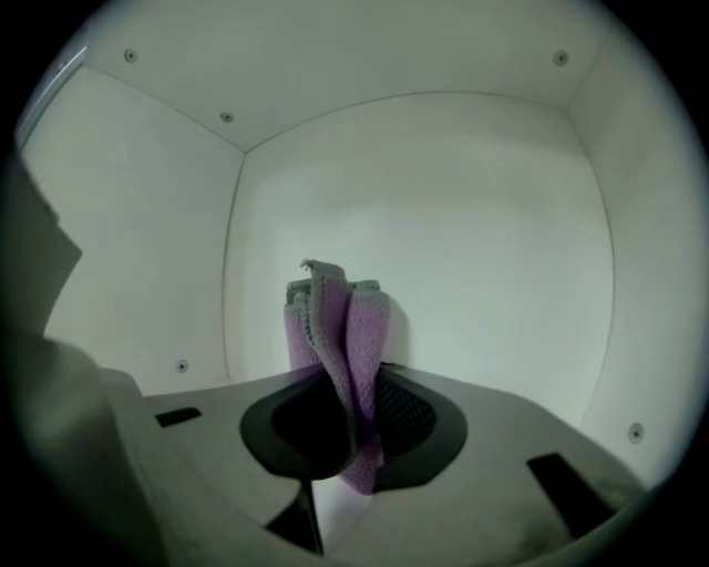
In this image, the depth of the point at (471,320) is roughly 9.3 cm.
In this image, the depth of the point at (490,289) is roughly 8.9 cm.
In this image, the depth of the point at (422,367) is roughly 10.3 cm.
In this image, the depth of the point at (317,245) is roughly 13.0 cm.
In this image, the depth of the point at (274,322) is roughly 14.4 cm.
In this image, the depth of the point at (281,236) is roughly 14.3 cm.
